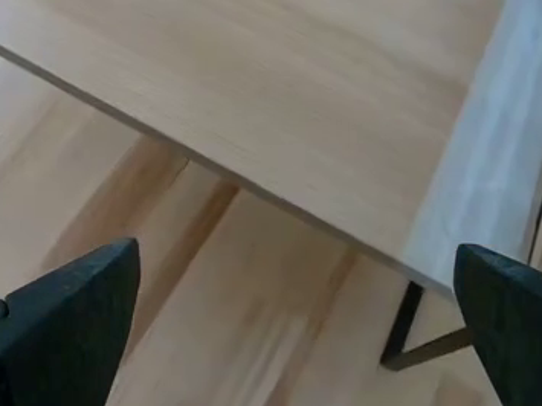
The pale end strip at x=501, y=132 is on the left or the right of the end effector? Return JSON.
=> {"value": "right"}
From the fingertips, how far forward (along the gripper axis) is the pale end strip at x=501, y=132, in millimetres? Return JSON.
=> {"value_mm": 133}
